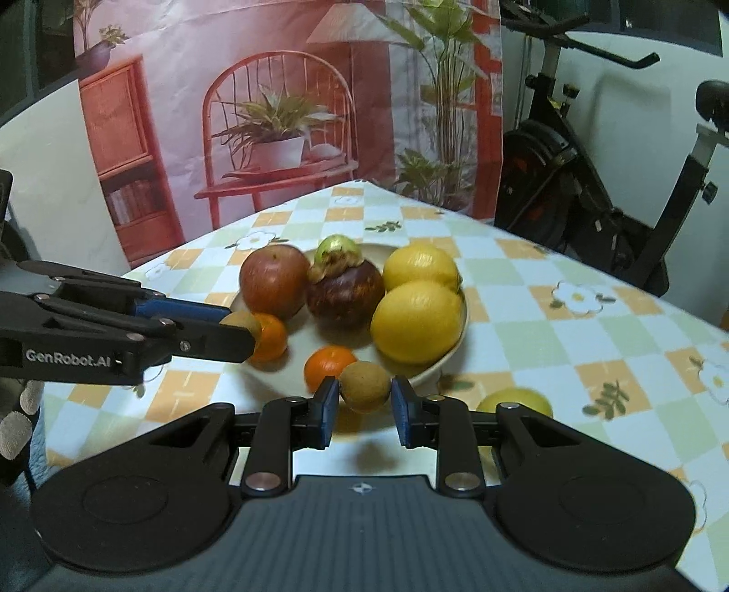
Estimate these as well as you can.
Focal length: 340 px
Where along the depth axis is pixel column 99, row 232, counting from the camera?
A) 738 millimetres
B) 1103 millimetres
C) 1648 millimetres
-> A
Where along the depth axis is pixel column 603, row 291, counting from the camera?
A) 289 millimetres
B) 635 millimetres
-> A
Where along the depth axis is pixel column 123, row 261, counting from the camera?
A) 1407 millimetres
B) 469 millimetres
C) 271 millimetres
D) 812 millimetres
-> D
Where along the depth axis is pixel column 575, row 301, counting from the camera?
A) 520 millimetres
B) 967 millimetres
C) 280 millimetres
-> C
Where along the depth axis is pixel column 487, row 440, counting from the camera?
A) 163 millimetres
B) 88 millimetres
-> B
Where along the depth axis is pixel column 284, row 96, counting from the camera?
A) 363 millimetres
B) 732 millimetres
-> B
